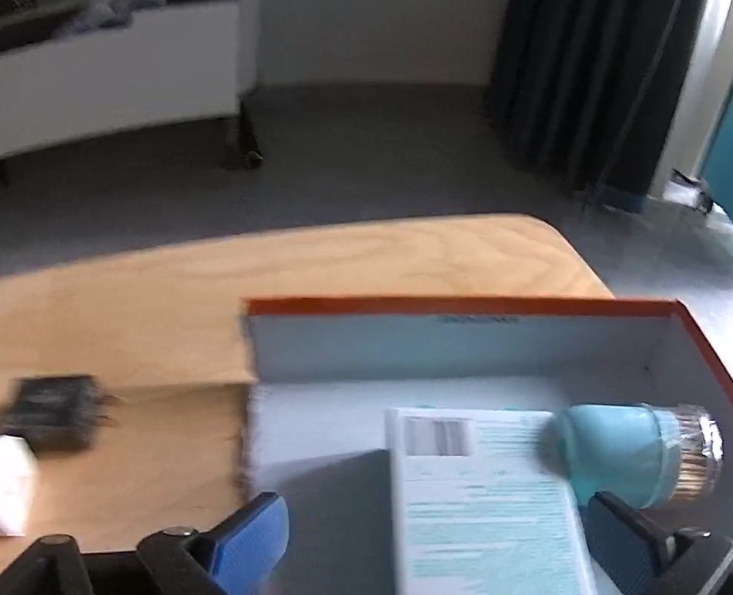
which farther pixel (479, 175) or pixel (170, 281): Pixel (479, 175).
viewer distance to pixel (572, 224): 3.9 feet.
pixel (716, 57) camera range: 4.0 feet.
depth at pixel (398, 64): 4.9 feet.
camera range to pixel (11, 471): 0.7 feet.
